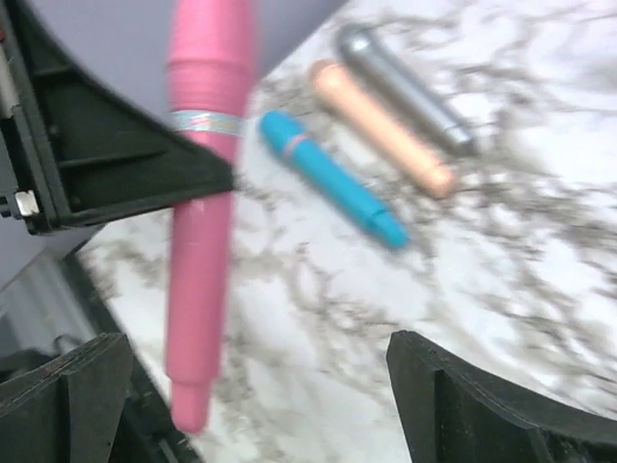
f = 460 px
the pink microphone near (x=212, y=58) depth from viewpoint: 0.22 meters
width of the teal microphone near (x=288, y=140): 0.03 meters
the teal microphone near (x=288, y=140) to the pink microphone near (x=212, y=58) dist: 0.30 meters
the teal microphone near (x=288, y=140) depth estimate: 0.52 meters
